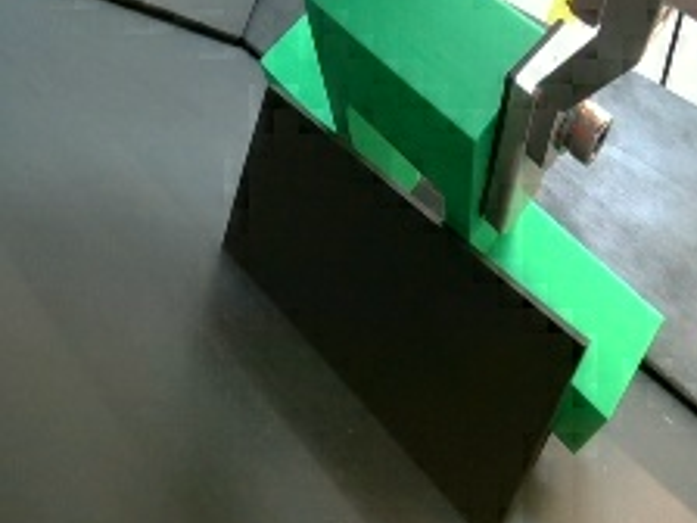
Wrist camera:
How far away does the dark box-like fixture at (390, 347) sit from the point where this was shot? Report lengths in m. About 0.146 meters
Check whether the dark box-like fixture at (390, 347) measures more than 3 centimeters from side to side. Yes
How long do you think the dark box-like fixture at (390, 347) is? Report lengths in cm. About 11.7 centimeters
